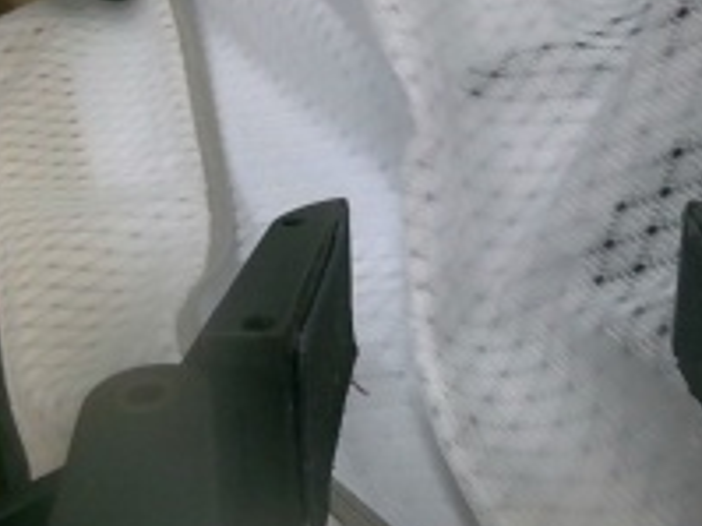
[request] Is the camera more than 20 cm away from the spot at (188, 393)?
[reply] no
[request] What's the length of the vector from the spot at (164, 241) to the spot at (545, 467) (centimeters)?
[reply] 10.9 cm
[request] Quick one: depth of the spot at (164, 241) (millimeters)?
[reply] 194 mm
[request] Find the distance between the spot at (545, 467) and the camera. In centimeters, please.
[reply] 12.9 cm
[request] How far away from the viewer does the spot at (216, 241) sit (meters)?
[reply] 0.191 m
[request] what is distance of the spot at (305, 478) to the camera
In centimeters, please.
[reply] 8.1 cm
